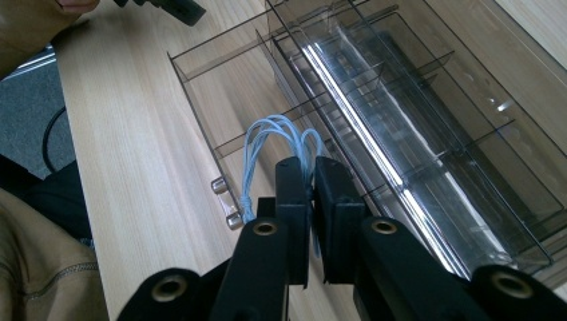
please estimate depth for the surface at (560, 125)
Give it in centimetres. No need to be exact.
Looks like 27 centimetres.
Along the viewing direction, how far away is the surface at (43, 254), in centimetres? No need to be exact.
29 centimetres from the camera.
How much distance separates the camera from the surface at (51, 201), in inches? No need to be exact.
14 inches, roughly.
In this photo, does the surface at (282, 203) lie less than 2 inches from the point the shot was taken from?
no
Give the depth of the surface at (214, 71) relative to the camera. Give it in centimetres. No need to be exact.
Close to 31 centimetres.
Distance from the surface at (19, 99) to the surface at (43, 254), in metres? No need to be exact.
About 1.21 metres, straight-line.
